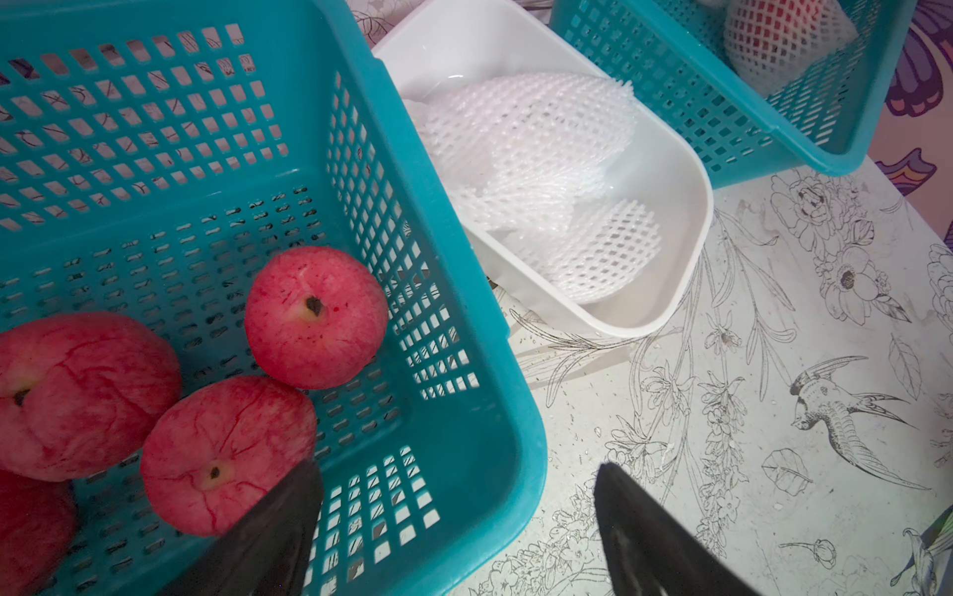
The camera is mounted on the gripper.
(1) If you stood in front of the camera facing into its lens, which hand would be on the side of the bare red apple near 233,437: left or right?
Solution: Right
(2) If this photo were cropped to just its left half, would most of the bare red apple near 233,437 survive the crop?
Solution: Yes
